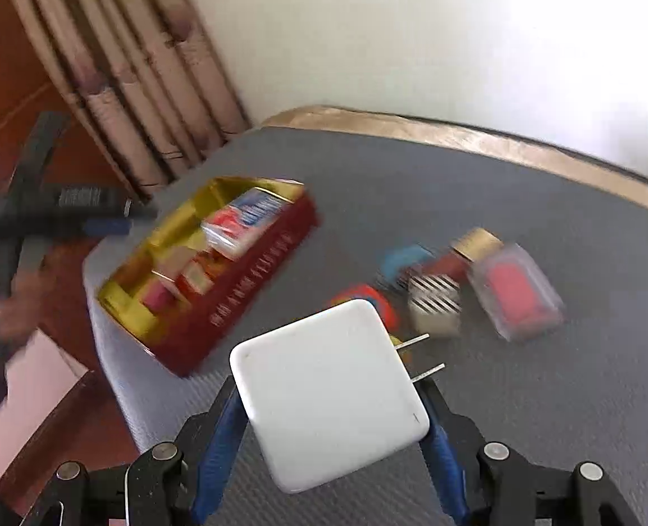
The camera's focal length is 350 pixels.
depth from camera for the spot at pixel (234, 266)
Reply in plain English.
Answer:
Around 31.0 cm.
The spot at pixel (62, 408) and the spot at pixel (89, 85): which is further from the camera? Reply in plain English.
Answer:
I'd go with the spot at pixel (62, 408).
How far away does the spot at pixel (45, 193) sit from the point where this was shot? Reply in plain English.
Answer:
Roughly 21.3 cm.
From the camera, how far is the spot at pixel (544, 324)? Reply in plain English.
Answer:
21.4 cm, roughly.
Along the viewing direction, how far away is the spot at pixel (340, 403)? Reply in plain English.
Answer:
Somewhere near 8.6 cm.
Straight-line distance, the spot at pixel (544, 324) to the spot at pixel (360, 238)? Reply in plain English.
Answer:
Close to 19.7 cm.
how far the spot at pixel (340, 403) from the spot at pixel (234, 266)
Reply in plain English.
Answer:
I'd say 24.2 cm.
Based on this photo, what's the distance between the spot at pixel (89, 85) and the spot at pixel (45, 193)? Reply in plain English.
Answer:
75.4 cm or so.
